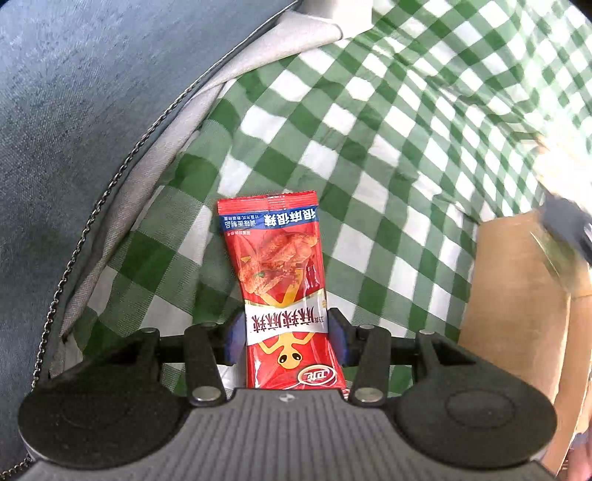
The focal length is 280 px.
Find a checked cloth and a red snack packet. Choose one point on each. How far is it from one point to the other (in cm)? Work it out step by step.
Checked cloth: pixel (411, 124), depth ≈ 27.9 cm
Red snack packet: pixel (272, 236), depth ≈ 15.6 cm
Difference in the image plane ≈ 20.8 cm
Depth difference = 27.9 - 15.6 = 12.3 cm
Distance = √(difference in the image plane² + depth difference²) = √(20.8² + 12.3²) = 24.2 cm
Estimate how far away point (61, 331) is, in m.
0.123
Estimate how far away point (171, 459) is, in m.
0.037
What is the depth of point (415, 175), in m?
0.266
